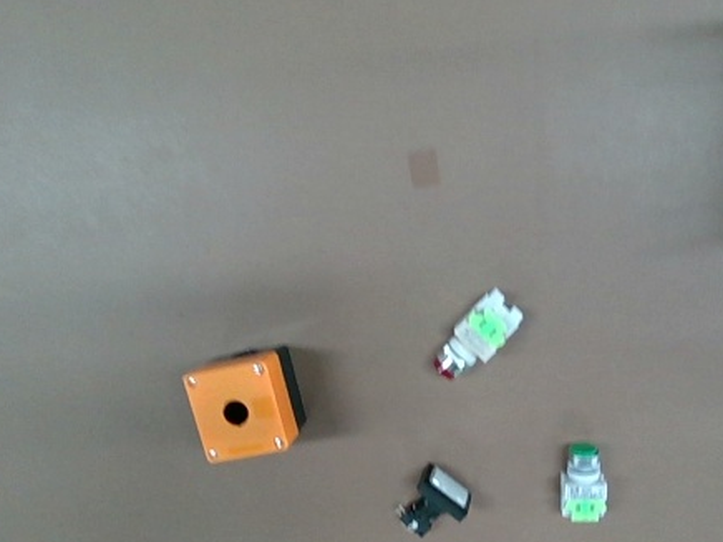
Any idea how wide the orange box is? Somewhere near 89 millimeters.
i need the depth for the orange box It's about 523 millimeters away.
